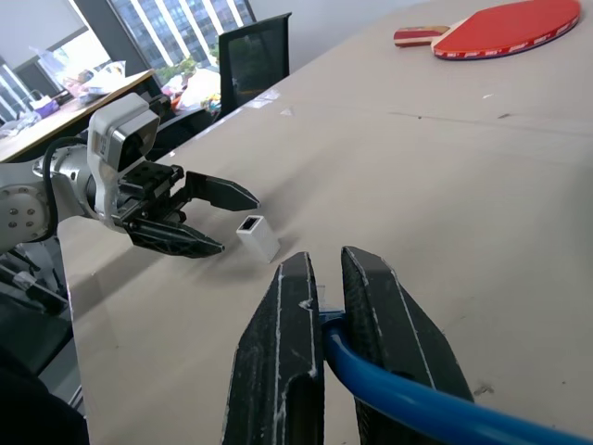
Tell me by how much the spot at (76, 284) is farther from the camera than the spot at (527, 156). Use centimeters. 13.4
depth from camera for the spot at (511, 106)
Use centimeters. 31.0
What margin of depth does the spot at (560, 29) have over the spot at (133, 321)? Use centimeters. 7.1
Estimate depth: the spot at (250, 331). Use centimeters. 6.9
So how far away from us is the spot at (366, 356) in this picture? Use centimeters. 6.3
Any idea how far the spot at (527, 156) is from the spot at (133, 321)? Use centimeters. 32.4
